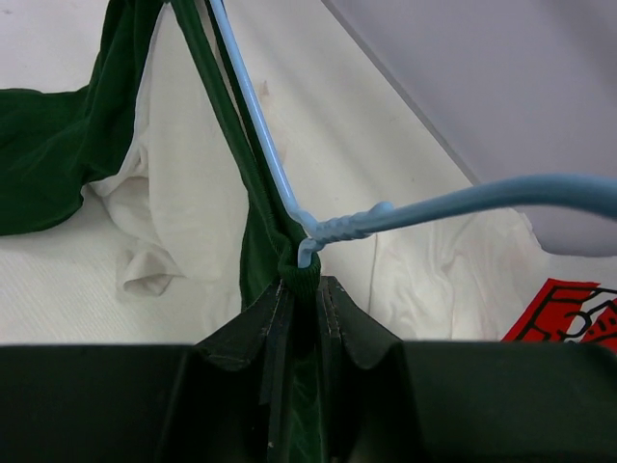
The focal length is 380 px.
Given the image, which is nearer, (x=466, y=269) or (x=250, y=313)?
(x=250, y=313)

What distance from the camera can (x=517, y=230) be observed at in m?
0.58

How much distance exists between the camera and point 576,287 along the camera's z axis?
1.665 ft

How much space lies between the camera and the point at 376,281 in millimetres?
473

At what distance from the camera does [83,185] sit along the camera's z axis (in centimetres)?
39.2

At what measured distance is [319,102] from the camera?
1.776 ft

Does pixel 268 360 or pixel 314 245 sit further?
pixel 314 245

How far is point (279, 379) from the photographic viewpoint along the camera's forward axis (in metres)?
0.08

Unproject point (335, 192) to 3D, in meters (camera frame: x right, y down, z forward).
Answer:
(0.039, -0.049, 0.500)

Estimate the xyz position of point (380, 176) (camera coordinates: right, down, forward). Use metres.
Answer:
(0.106, -0.076, 0.535)

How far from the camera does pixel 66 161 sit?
1.208 feet

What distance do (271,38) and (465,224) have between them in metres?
0.39

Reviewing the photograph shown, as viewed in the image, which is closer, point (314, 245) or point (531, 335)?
point (314, 245)

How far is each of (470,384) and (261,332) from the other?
0.201ft

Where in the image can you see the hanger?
(264, 135)

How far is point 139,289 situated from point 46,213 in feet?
0.37

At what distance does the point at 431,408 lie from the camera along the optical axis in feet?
0.10

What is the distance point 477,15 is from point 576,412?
0.58 meters
